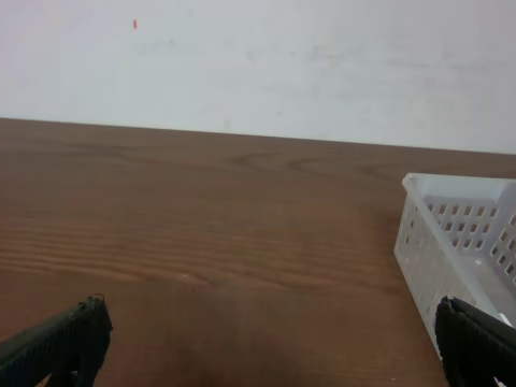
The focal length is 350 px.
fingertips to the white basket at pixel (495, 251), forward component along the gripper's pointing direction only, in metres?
approximately 0.229 m
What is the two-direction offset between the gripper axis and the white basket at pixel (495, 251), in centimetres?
23.6 cm to the right, 14.1 cm down
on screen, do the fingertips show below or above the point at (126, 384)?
above
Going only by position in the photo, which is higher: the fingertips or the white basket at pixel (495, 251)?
the white basket at pixel (495, 251)
